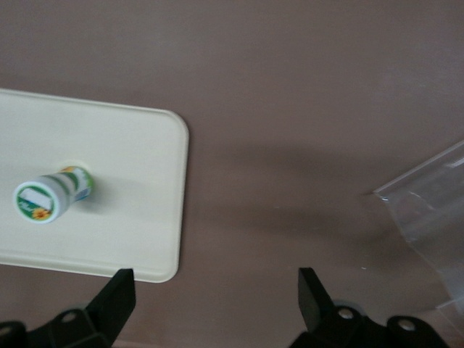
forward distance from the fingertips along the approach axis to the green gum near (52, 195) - 0.171 m
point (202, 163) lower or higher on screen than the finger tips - higher
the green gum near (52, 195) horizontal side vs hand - left
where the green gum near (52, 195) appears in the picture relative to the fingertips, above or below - above
